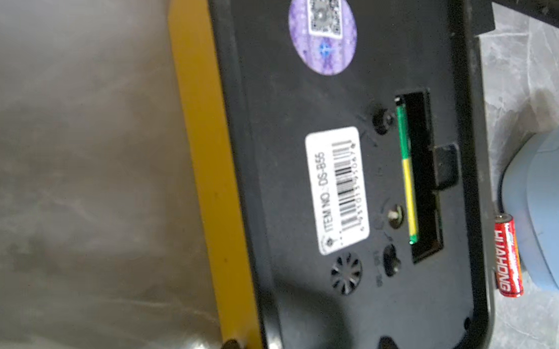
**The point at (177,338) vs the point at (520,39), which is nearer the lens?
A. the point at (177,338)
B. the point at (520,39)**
A

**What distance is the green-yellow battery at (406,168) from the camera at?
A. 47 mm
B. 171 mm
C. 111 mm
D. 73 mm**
C

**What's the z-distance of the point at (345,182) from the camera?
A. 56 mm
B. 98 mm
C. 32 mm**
B

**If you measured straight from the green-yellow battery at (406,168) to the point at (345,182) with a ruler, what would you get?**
27 mm

